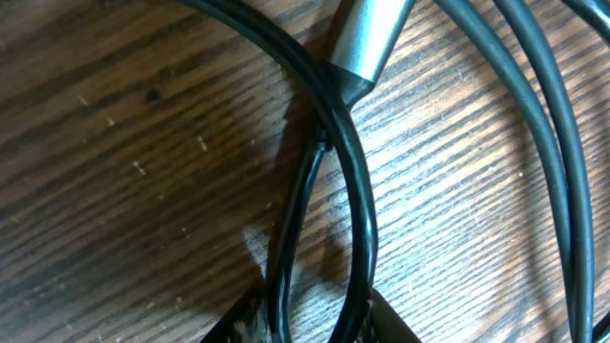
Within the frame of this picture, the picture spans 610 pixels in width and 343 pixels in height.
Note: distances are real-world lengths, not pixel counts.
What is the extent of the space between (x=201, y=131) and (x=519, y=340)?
0.414 feet

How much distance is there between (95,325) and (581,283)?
12.0cm

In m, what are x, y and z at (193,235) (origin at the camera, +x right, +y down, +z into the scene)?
(-0.024, 0.014, 0.085)

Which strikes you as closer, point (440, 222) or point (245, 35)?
point (245, 35)

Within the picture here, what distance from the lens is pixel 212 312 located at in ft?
0.310

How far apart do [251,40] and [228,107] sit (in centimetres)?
1.4

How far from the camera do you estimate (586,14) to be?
7.4cm

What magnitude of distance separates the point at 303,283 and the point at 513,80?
66mm

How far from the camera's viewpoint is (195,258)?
87 millimetres

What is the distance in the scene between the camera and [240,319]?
7.4cm

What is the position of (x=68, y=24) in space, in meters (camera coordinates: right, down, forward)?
(-0.038, -0.024, 0.064)

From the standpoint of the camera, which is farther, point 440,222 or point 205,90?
point 440,222

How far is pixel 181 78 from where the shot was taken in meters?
0.071

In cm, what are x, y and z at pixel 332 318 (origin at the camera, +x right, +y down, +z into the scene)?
(0.7, 3.9, 10.5)

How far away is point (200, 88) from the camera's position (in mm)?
72

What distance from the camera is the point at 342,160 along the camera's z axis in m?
0.078

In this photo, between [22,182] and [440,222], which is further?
[440,222]

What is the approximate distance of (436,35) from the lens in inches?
3.08

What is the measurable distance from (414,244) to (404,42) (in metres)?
0.051

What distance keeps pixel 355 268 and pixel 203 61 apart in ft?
0.180

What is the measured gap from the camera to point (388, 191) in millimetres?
92
